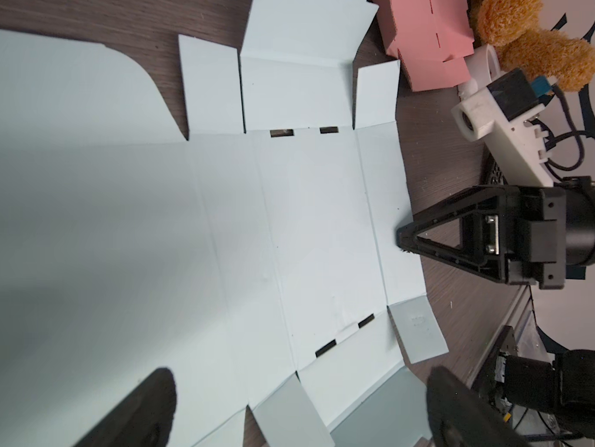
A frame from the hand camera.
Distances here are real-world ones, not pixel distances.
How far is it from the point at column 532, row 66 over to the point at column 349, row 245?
44.8 centimetres
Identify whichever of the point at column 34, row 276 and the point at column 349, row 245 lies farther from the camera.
The point at column 349, row 245
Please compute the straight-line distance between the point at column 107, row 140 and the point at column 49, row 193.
3.1 centimetres
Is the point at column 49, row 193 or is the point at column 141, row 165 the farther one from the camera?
The point at column 141, row 165
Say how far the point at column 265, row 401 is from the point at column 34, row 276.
13.2 centimetres
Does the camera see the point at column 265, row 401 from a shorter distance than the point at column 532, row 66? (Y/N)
Y
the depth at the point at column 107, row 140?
13.2 centimetres
